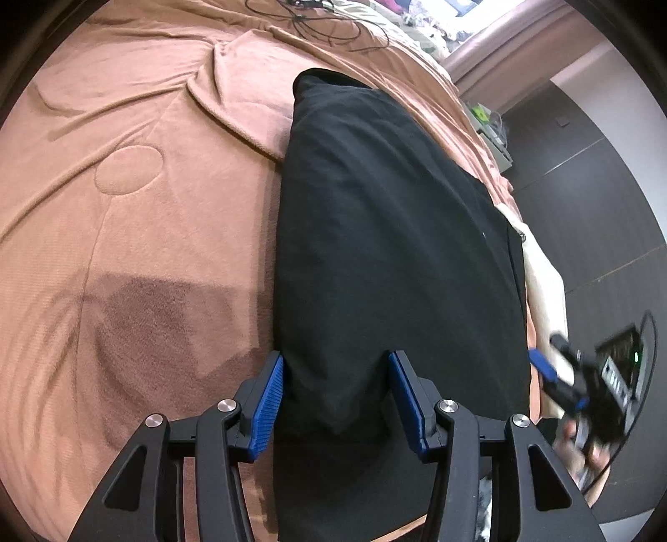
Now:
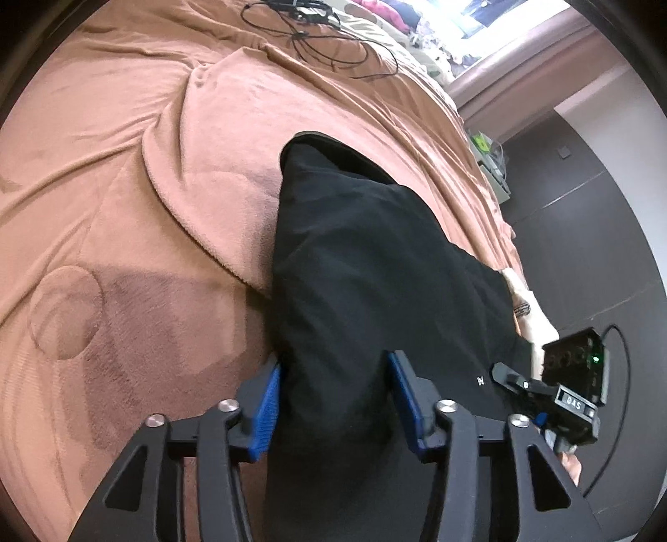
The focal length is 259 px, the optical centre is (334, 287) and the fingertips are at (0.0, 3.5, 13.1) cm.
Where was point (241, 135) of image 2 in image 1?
[263, 84]
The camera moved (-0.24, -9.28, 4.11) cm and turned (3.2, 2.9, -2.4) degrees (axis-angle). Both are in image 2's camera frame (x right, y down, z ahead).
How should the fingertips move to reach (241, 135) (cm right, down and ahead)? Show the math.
Match in image 1: (263, 84)
Lens distortion: too large to triangulate
Estimated depth ≈ 19.1 cm
Right of the camera ≈ -8.3 cm
Down from the camera ≈ -13.6 cm
Offset = (right, down, depth) - fingertips = (-8.3, -13.6, 19.1) - (0.0, 3.5, 13.1) = (-8.3, -17.1, 6.0) cm
Between the fingers? no
